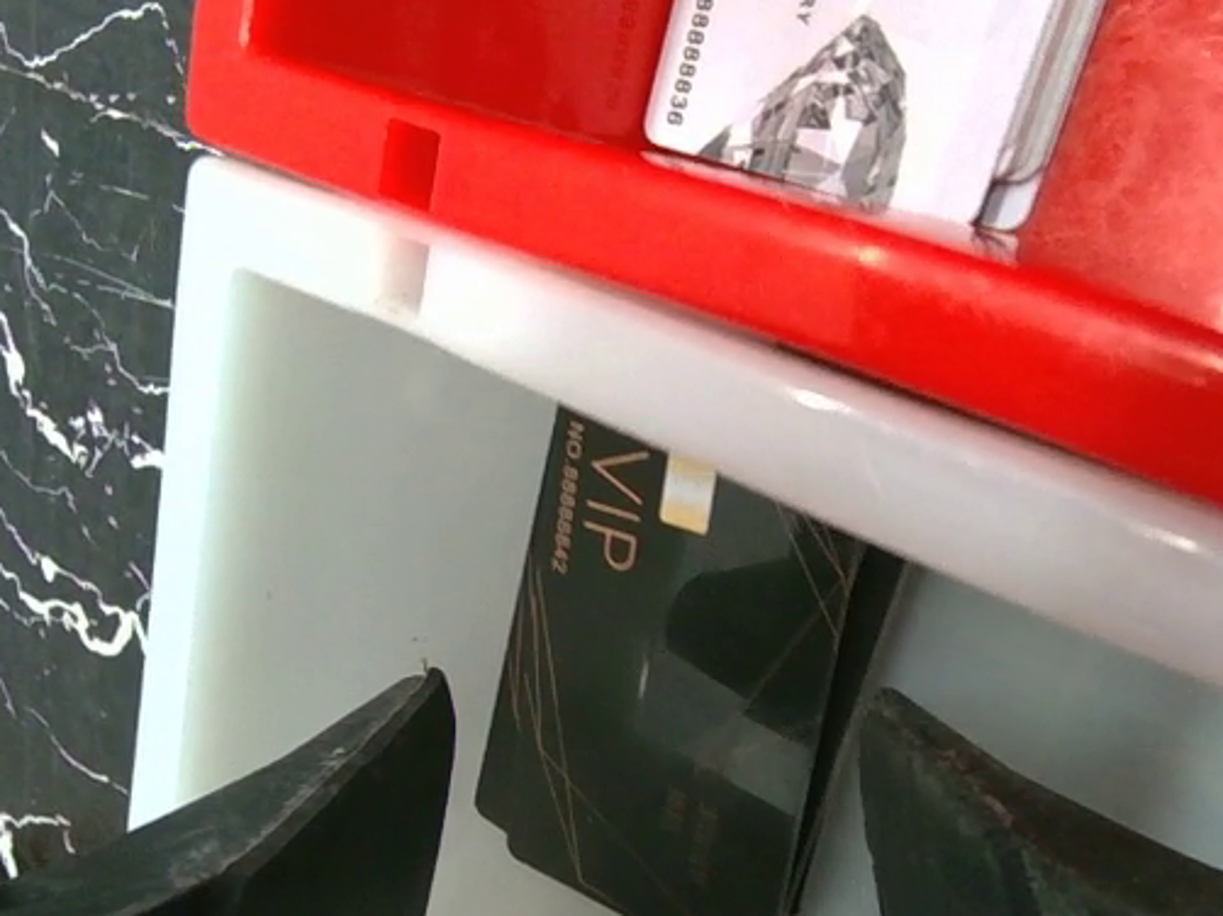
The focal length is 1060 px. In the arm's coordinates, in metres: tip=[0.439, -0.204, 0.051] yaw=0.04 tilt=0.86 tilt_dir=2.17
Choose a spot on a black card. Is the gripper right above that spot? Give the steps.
Black card: pixel (685, 722)
Spot straight below the gripper: (705, 681)
Offset right in the picture ≈ -0.003 m
Offset up in the picture ≈ -0.008 m
Picture right, in the arm's axes = (cos(yaw), sin(yaw)) = (cos(0.04), sin(0.04)) = (0.999, 0.040)
Picture up, in the arm's axes = (-sin(yaw), cos(yaw)) = (-0.040, 0.999)
Move = offset right · picture right + offset up · picture up = -0.003 · (0.999, 0.040) + (-0.008) · (-0.040, 0.999) = (-0.003, -0.008) m
Target = tip + move = (0.439, -0.204) + (-0.003, -0.008) = (0.436, -0.212) m
Distance to move = √((-0.003)² + (-0.008)²) = 0.009 m
Lined up (within 0.02 m)? 0.009 < 0.02, so yes
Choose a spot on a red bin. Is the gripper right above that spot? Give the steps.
Red bin: pixel (1163, 330)
Spot straight below the gripper: (705, 681)
Offset right in the picture ≈ 0.069 m
Offset up in the picture ≈ 0.047 m
Picture right, in the arm's axes = (cos(yaw), sin(yaw)) = (cos(0.04), sin(0.04)) = (0.999, 0.040)
Picture up, in the arm's axes = (-sin(yaw), cos(yaw)) = (-0.040, 0.999)
Move = offset right · picture right + offset up · picture up = 0.069 · (0.999, 0.040) + 0.047 · (-0.040, 0.999) = (0.067, 0.050) m
Target = tip + move = (0.439, -0.204) + (0.067, 0.050) = (0.506, -0.154) m
Distance to move = √(0.067² + 0.050²) = 0.084 m
Lined up (within 0.02 m)? 0.084 ≥ 0.02, so no
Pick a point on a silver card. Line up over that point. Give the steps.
Silver card: pixel (824, 88)
Spot straight below the gripper: (705, 681)
Offset right in the picture ≈ 0.016 m
Offset up in the picture ≈ 0.084 m
Picture right, in the arm's axes = (cos(yaw), sin(yaw)) = (cos(0.04), sin(0.04)) = (0.999, 0.040)
Picture up, in the arm's axes = (-sin(yaw), cos(yaw)) = (-0.040, 0.999)
Move = offset right · picture right + offset up · picture up = 0.016 · (0.999, 0.040) + 0.084 · (-0.040, 0.999) = (0.013, 0.085) m
Target = tip + move = (0.439, -0.204) + (0.013, 0.085) = (0.452, -0.119) m
Distance to move = √(0.013² + 0.085²) = 0.086 m
Already lined up (within 0.02 m)? 0.086 ≥ 0.02, so no
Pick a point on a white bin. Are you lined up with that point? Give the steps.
White bin: pixel (298, 454)
Spot straight below the gripper: (705, 681)
Offset right in the picture ≈ -0.028 m
Offset up in the picture ≈ 0.036 m
Picture right, in the arm's axes = (cos(yaw), sin(yaw)) = (cos(0.04), sin(0.04)) = (0.999, 0.040)
Picture up, in the arm's axes = (-sin(yaw), cos(yaw)) = (-0.040, 0.999)
Move = offset right · picture right + offset up · picture up = -0.028 · (0.999, 0.040) + 0.036 · (-0.040, 0.999) = (-0.029, 0.035) m
Target = tip + move = (0.439, -0.204) + (-0.029, 0.035) = (0.410, -0.169) m
Distance to move = √((-0.029)² + 0.035²) = 0.045 m
Lined up (within 0.02 m)? 0.045 ≥ 0.02, so no
